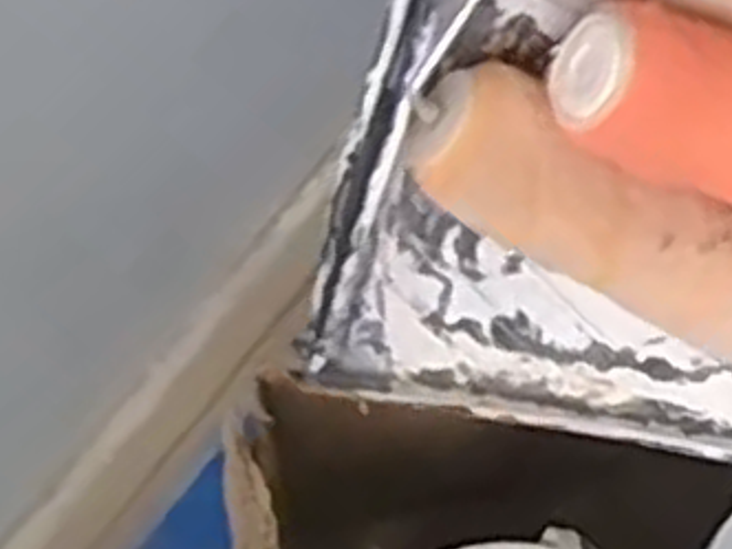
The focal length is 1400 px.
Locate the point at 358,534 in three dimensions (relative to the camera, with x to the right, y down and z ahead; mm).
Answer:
(-5, 162, 874)

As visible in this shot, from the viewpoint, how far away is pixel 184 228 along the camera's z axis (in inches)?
33.81

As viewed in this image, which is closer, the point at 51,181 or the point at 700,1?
the point at 700,1

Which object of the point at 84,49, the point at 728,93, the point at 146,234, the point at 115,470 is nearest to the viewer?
the point at 728,93

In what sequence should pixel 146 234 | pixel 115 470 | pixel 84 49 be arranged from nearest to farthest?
pixel 84 49 < pixel 146 234 < pixel 115 470

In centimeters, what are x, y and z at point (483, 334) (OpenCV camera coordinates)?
(5.1, 2.5, 59.9)

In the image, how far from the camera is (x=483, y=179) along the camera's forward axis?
51.2 cm

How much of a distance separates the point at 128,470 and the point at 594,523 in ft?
0.992

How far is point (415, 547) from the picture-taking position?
879mm

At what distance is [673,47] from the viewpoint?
0.483 meters

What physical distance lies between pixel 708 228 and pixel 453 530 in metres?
0.394

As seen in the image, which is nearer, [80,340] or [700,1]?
[700,1]

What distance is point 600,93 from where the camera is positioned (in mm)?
485

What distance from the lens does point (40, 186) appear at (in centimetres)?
70.9

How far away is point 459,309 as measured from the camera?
594 millimetres

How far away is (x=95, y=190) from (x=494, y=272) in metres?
0.262

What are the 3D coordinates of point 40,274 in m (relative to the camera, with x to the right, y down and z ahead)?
(-0.175, 0.000, 0.754)

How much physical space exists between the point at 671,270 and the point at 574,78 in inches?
3.40

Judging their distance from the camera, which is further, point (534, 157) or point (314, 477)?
point (314, 477)

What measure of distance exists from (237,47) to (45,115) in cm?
14.3

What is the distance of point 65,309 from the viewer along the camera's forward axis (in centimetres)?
78.6

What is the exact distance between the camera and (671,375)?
2.027 ft

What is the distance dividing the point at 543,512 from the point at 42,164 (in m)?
0.389
